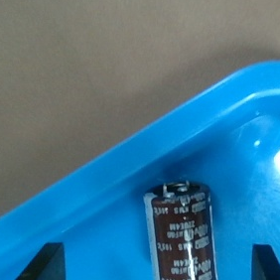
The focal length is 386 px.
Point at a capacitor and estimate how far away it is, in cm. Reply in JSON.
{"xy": [181, 240], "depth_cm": 16.5}
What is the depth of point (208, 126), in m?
0.16
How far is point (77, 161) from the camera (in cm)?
19.2
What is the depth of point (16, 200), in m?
0.20
